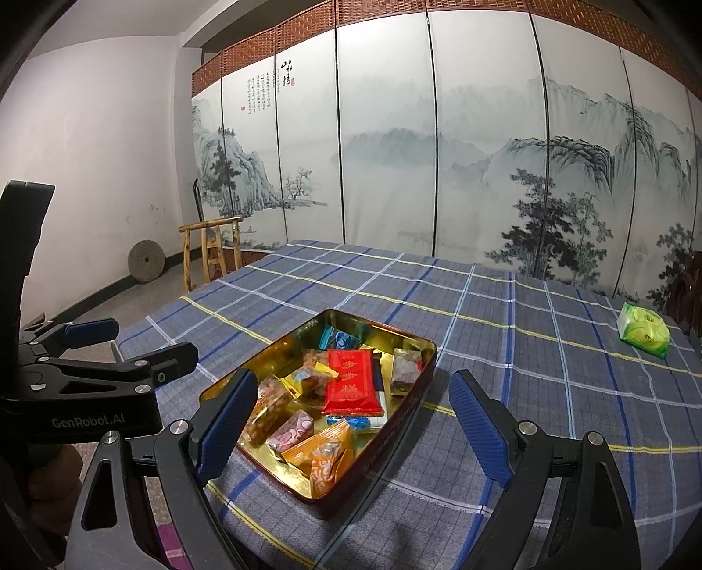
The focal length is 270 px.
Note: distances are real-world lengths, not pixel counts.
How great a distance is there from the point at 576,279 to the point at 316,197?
1439mm

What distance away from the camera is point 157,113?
1.934 metres

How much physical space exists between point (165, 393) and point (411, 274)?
0.563m

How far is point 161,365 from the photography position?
109 millimetres

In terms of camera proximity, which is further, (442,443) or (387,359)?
(387,359)

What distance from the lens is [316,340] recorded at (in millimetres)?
395

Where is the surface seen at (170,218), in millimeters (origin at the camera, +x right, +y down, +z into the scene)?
(-2192, -954, 2630)

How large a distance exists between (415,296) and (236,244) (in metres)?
1.193

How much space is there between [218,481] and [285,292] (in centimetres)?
42.4

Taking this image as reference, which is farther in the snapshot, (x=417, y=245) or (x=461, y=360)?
(x=417, y=245)

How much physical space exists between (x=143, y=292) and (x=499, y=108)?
3210mm

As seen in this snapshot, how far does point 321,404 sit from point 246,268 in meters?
0.555

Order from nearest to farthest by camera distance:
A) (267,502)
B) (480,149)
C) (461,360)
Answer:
(267,502) → (461,360) → (480,149)

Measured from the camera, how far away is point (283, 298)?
550 mm

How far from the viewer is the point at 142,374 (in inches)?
3.63

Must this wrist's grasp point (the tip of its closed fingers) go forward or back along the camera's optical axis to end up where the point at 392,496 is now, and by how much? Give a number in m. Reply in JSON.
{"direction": "forward", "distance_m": 0.066}

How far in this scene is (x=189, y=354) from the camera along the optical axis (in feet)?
0.442

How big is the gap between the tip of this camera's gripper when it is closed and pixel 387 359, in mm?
249

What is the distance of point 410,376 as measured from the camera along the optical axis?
0.302 meters

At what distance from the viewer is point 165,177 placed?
93.73 inches

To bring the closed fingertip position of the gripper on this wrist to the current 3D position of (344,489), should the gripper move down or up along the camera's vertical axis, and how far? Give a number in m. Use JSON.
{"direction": "down", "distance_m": 0.122}

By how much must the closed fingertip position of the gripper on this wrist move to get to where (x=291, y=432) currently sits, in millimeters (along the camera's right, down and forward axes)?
(-59, 93, 101)

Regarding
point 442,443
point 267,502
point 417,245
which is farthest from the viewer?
point 417,245

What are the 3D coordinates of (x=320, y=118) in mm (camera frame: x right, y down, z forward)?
(-169, -973, 1231)

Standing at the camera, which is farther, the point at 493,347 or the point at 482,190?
the point at 482,190

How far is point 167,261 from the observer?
2746 mm

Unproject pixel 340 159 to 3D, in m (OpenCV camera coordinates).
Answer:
(-0.061, -0.722, 1.288)
